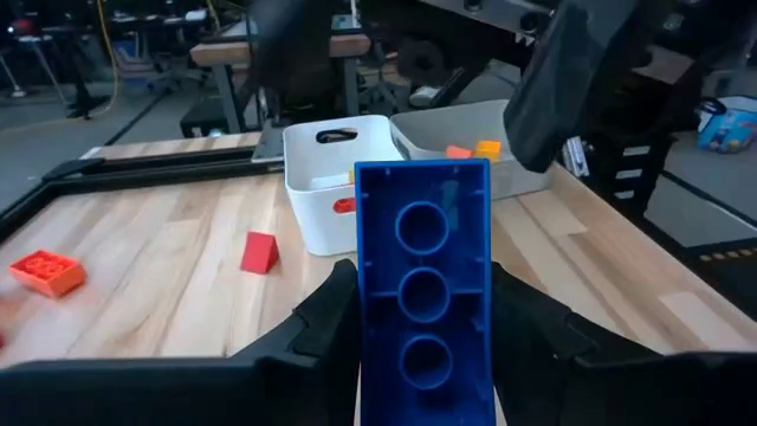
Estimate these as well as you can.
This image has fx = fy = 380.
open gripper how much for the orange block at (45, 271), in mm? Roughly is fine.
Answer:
40
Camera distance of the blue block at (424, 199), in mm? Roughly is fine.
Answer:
94
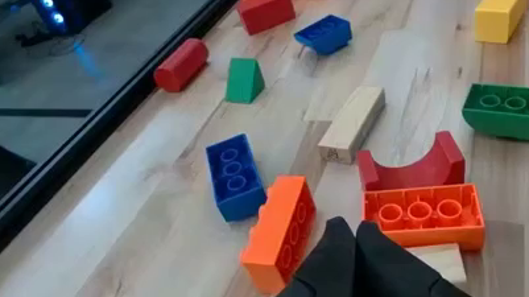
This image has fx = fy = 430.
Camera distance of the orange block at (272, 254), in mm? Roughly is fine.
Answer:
226
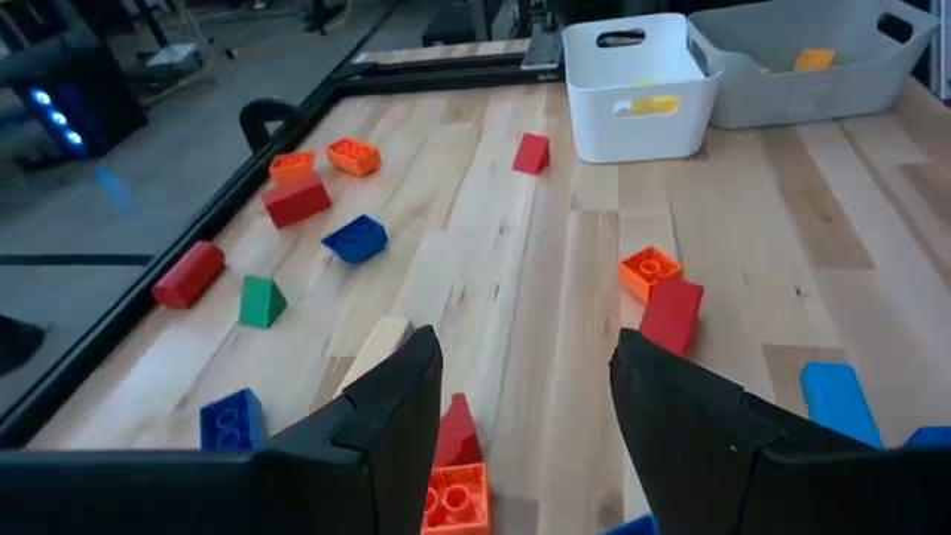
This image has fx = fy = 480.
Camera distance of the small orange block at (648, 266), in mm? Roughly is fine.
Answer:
345
